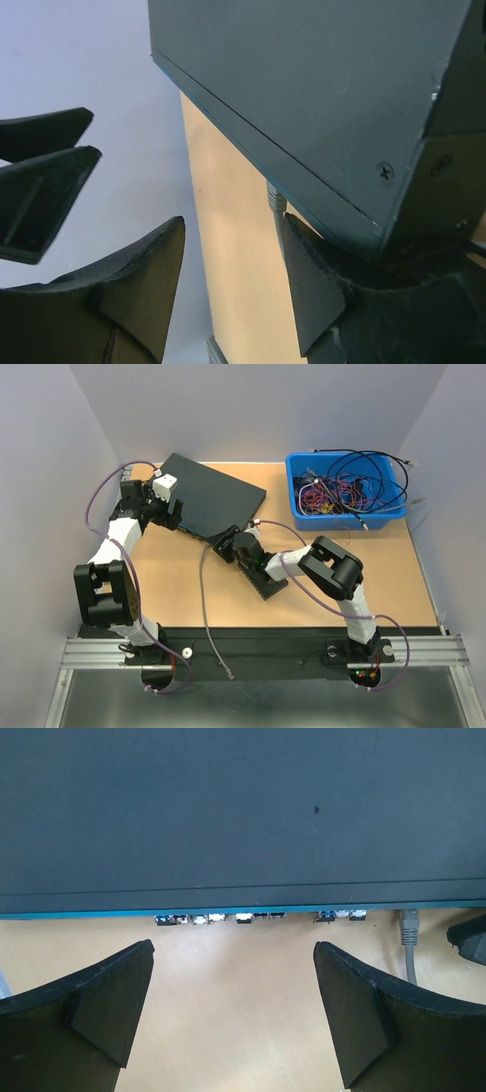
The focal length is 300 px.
How far ahead, along the approach direction, is the grey plug seen at (410, 928) from the gripper fingers? Answer in inches. Roughly is fine.
About 2 inches
Is the grey plug seen at (410, 928) to the gripper's left or to its right?
Right
